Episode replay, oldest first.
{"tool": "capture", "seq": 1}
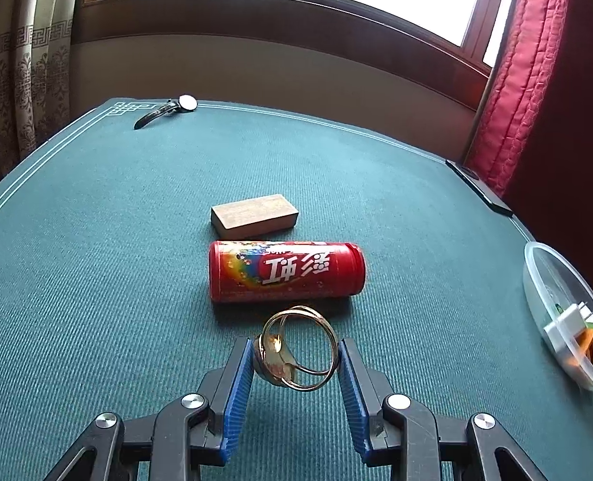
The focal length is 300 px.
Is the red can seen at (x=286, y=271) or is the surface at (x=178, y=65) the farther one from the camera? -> The surface at (x=178, y=65) is more distant.
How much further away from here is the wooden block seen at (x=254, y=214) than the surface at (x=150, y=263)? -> By about 1.5 inches.
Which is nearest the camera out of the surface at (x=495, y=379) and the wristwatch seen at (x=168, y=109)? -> It looks like the surface at (x=495, y=379) is nearer.
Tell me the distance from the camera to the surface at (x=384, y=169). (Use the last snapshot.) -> Estimated at 14.8 inches.
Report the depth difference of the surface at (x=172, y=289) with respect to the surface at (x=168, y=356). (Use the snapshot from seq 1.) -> The surface at (x=172, y=289) is farther by 1.2 inches.
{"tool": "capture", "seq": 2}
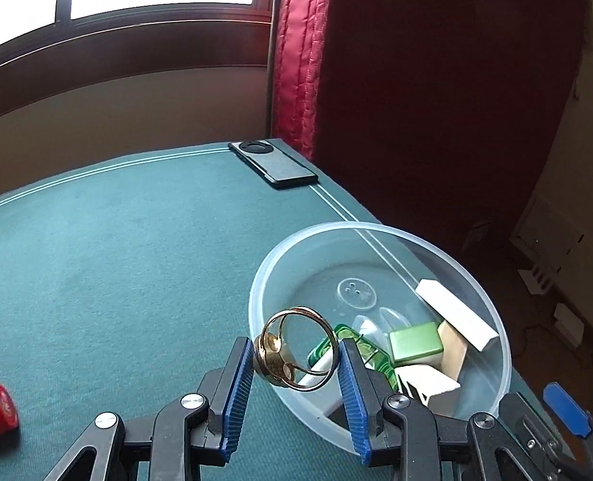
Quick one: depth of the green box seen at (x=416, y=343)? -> Somewhere near 7.6 inches.
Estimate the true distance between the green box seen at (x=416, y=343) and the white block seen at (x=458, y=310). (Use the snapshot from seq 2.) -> Roughly 2.7 inches in a straight line.
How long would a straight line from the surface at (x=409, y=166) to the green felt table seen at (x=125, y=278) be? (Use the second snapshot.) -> It's about 23.1 inches.
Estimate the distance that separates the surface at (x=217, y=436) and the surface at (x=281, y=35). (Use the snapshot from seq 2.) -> Roughly 23.5 inches.
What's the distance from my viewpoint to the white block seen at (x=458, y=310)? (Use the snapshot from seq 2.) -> 9.1 inches from the camera.
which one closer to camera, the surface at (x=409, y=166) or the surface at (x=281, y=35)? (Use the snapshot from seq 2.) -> the surface at (x=281, y=35)
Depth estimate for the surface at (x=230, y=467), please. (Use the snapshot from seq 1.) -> 3.8 inches.
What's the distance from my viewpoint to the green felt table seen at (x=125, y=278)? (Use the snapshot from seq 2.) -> 9.0 inches.
